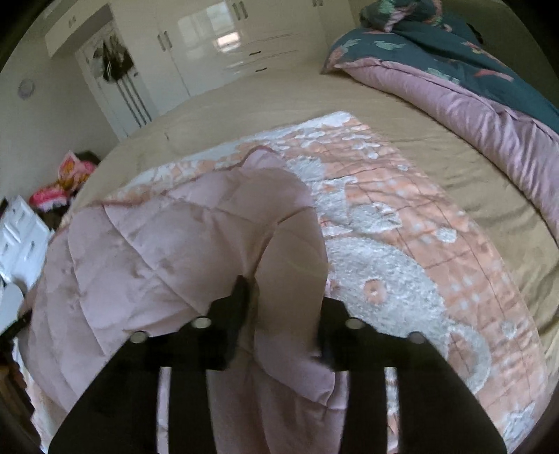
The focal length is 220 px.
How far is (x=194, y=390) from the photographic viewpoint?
0.143 feet

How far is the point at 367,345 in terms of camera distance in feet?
0.203

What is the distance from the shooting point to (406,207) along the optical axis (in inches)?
8.73

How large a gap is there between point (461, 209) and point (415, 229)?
0.086 m

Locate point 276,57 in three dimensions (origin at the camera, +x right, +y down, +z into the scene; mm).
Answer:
(-10, -1783, 1694)

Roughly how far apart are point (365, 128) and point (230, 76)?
2103 mm

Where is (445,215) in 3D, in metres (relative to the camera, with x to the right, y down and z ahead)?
(0.200, -0.017, 0.198)

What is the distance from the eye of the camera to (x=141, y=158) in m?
0.619

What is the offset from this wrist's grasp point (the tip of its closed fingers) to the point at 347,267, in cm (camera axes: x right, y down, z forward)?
(6.6, 0.0, 6.8)

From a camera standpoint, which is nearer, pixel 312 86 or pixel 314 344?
pixel 314 344

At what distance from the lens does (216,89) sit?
1130mm

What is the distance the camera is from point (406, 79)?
36.3cm

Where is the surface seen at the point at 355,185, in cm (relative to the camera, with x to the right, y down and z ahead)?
(10.1, -5.8, 26.4)

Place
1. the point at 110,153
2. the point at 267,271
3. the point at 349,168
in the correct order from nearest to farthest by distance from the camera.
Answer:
1. the point at 267,271
2. the point at 349,168
3. the point at 110,153

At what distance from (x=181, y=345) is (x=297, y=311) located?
0.057 m

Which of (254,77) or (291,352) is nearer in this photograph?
(291,352)

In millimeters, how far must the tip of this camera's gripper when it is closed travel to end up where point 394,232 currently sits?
150

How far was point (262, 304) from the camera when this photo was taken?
10.6 cm

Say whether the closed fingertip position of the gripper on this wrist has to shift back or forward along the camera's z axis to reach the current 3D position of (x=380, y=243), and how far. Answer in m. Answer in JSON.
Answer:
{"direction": "forward", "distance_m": 0.074}

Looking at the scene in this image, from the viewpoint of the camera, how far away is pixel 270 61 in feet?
5.656

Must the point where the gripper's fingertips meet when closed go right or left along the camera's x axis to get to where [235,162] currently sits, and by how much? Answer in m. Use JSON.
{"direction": "left", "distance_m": 0.074}

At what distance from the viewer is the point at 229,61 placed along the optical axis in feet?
5.411

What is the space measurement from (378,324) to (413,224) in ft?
0.393

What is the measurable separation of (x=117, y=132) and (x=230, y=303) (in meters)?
3.518

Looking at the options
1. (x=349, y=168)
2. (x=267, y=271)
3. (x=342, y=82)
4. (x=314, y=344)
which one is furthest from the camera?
(x=342, y=82)

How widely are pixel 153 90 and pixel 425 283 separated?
8.560ft

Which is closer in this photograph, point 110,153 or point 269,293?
point 269,293
